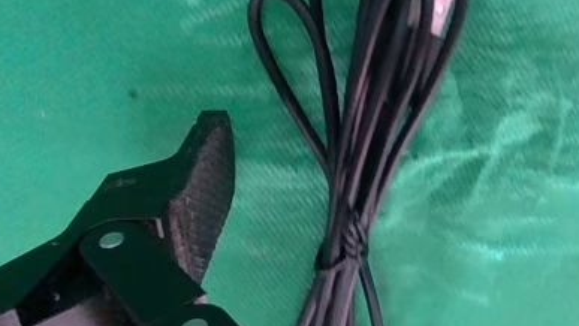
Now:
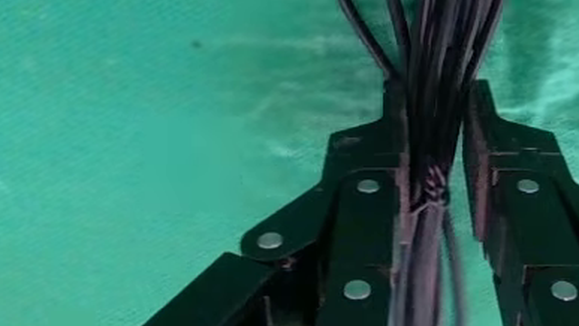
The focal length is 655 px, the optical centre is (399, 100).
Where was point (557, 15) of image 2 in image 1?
[509, 56]
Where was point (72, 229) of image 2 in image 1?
hidden
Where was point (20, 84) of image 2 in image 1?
out of view
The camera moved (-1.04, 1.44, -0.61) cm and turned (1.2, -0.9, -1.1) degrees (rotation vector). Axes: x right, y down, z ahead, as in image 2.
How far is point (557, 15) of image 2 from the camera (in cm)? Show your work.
Match in image 1: (509, 56)
Lens distortion: small
Corrected for the turn = (509, 56) rotated by (-1.2, 0.9, 1.1) degrees = (520, 72)
Parallax in y = 72 - 15 = 57 px
Pixels from centre = 72 - 100 = -28 px
Depth = (focal length × move down - pixels from centre × move ahead) / parallax = (655 × 1.44 - (-28) × (-0.61)) / 57 = (943.2 - 17.08) / 57 = 926.12 / 57 = 16.2 cm
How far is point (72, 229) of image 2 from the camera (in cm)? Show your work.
Match in image 1: hidden, so can't triangulate
Depth ≈ 16.9 cm
